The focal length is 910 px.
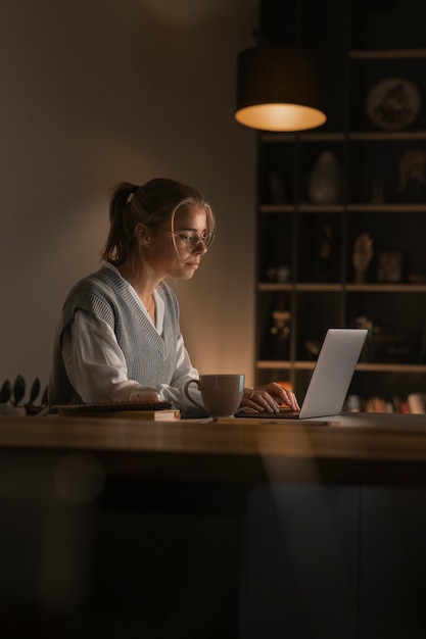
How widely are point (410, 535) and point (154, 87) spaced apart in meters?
4.25

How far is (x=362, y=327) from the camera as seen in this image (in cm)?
526

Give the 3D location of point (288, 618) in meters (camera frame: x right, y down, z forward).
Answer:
(0.07, 0.29, 0.87)

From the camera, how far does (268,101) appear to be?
4.05 metres

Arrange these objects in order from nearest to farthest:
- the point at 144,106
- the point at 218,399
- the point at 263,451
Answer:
1. the point at 263,451
2. the point at 218,399
3. the point at 144,106

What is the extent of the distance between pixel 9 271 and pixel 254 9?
2.85 metres

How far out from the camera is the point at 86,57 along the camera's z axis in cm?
418

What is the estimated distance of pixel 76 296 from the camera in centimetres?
227

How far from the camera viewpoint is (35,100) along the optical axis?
12.4ft

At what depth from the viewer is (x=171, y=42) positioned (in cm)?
502

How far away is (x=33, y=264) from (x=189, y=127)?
1688 mm

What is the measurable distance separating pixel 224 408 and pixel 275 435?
1031mm

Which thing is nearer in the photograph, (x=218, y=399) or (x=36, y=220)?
(x=218, y=399)

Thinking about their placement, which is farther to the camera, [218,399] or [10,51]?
[10,51]

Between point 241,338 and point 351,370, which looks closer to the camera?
point 351,370

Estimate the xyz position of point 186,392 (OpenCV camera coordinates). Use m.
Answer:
(-0.06, 0.16, 1.96)

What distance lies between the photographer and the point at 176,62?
199 inches

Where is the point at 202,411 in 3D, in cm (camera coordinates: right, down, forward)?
(-2, 22, 216)

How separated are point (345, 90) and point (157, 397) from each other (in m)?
3.87

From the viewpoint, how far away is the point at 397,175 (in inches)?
216

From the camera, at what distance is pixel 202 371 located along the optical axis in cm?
529

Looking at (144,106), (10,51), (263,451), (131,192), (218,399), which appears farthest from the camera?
(144,106)

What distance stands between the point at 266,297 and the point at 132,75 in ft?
5.31
